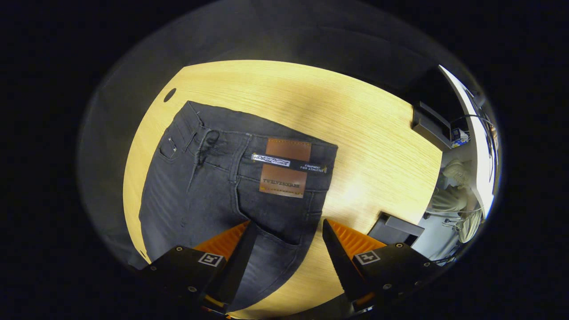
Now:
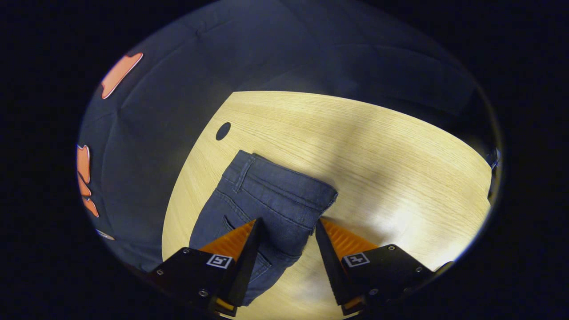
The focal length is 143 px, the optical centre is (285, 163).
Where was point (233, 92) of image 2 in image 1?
[183, 67]
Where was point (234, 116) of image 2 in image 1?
[183, 83]
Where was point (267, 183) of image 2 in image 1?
[191, 118]
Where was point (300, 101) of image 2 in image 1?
[227, 66]
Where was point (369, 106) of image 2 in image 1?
[274, 64]
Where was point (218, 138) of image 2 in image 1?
[165, 100]
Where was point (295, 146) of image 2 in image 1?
[215, 94]
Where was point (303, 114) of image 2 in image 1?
[226, 74]
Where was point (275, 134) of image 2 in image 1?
[204, 89]
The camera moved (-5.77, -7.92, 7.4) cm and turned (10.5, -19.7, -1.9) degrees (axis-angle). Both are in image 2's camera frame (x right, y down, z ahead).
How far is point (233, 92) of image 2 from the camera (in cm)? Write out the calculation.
Same point in image 1: (183, 67)
Lens distortion: too large to triangulate
Depth by eye ~ 41.5 cm
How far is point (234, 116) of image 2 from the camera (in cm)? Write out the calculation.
Same point in image 1: (183, 83)
Lens distortion: too large to triangulate
Depth by eye ~ 32.7 cm
